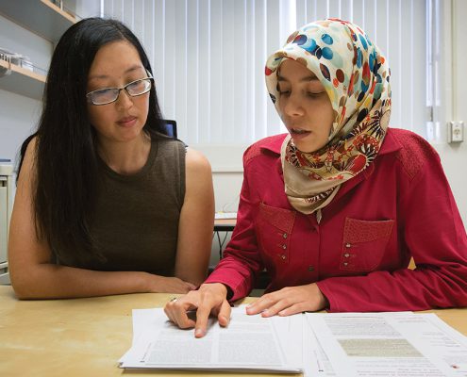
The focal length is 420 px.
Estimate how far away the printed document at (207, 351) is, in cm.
67.1
